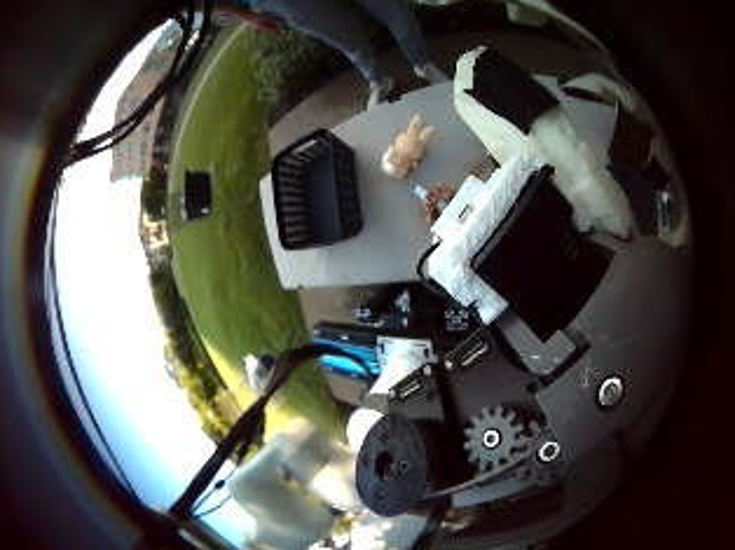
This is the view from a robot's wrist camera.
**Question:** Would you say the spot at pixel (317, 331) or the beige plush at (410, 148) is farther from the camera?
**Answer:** The spot at pixel (317, 331)

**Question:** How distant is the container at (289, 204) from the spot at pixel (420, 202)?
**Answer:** 49.1 cm

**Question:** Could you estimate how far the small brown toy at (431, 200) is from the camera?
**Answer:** 40.5 cm

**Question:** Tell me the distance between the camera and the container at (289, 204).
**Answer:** 63.1 cm

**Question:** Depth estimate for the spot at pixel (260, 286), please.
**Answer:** 206.1 cm

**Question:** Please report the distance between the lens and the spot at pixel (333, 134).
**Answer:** 42.4 cm

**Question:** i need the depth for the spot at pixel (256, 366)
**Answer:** 119.5 cm

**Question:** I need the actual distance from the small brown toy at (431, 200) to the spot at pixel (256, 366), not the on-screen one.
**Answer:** 162.1 cm

